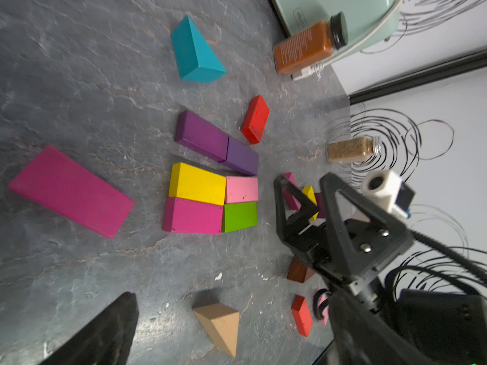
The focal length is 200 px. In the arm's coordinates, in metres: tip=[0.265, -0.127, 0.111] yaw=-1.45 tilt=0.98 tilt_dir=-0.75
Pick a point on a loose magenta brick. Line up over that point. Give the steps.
Loose magenta brick: at (70, 190)
Going straight down, the gripper lands at: (134, 260)
Error right in the picture: about -0.047 m
Error up in the picture: about 0.051 m
Picture right, in the arm's axes = (cos(yaw), sin(yaw)) = (cos(-1.45), sin(-1.45)) = (0.121, -0.993)
Picture up, in the arm's axes = (-sin(yaw), cos(yaw)) = (0.993, 0.121)
Move = error right * picture right + error up * picture up = -0.047 * (0.121, -0.993) + 0.051 * (0.993, 0.121) = (0.045, 0.053) m
Target = tip + move = (0.265, -0.127) + (0.045, 0.053) = (0.310, -0.074) m
Length of the move = sqrt(0.045^2 + 0.053^2) = 0.070 m
Lined up before moving (within 0.02 m)? 0.070 >= 0.02, so no
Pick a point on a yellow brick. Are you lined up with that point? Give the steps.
Yellow brick: at (196, 183)
Going straight down, the gripper lands at: (134, 260)
Error right in the picture: about 0.050 m
Error up in the picture: about 0.061 m
Picture right, in the arm's axes = (cos(yaw), sin(yaw)) = (cos(-1.45), sin(-1.45)) = (0.121, -0.993)
Picture up, in the arm's axes = (-sin(yaw), cos(yaw)) = (0.993, 0.121)
Move = error right * picture right + error up * picture up = 0.050 * (0.121, -0.993) + 0.061 * (0.993, 0.121) = (0.067, -0.042) m
Target = tip + move = (0.265, -0.127) + (0.067, -0.042) = (0.332, -0.169) m
Length of the move = sqrt(0.067^2 + (-0.042)^2) = 0.079 m
Lined up (within 0.02 m)? 0.079 >= 0.02, so no
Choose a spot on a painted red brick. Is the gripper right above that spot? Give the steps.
Painted red brick: at (256, 119)
Going straight down, the gripper lands at: (134, 260)
Error right in the picture: about 0.148 m
Error up in the picture: about 0.151 m
Picture right, in the arm's axes = (cos(yaw), sin(yaw)) = (cos(-1.45), sin(-1.45)) = (0.121, -0.993)
Picture up, in the arm's axes = (-sin(yaw), cos(yaw)) = (0.993, 0.121)
Move = error right * picture right + error up * picture up = 0.148 * (0.121, -0.993) + 0.151 * (0.993, 0.121) = (0.168, -0.129) m
Target = tip + move = (0.265, -0.127) + (0.168, -0.129) = (0.433, -0.256) m
Length of the move = sqrt(0.168^2 + (-0.129)^2) = 0.212 m
Lined up (within 0.02 m)? 0.212 >= 0.02, so no
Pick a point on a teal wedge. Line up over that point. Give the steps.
Teal wedge: at (194, 51)
Going straight down, the gripper lands at: (134, 260)
Error right in the picture: about 0.034 m
Error up in the picture: about 0.172 m
Picture right, in the arm's axes = (cos(yaw), sin(yaw)) = (cos(-1.45), sin(-1.45)) = (0.121, -0.993)
Picture up, in the arm's axes = (-sin(yaw), cos(yaw)) = (0.993, 0.121)
Move = error right * picture right + error up * picture up = 0.034 * (0.121, -0.993) + 0.172 * (0.993, 0.121) = (0.175, -0.013) m
Target = tip + move = (0.265, -0.127) + (0.175, -0.013) = (0.440, -0.140) m
Length of the move = sqrt(0.175^2 + (-0.013)^2) = 0.175 m
Lined up before moving (within 0.02 m)? 0.175 >= 0.02, so no
